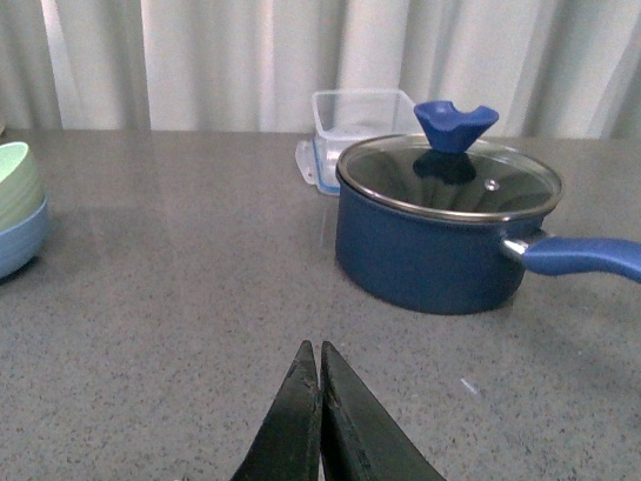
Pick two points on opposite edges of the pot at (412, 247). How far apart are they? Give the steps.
True span ≈ 14.9 cm
Edge pixels: (488, 109), (488, 308)
Apparent span = 308 - 109 = 199 px
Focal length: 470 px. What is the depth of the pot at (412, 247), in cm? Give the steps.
Depth = focal length · true span / apparent span = 470 · 14.9 / 199 = 35.2 cm
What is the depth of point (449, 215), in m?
0.306
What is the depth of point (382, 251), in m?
0.349
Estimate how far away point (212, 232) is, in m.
0.472
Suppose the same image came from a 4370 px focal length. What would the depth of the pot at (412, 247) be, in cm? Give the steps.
Depth = focal length · true span / apparent span = 4370 · 14.9 / 199 = 327.2 cm
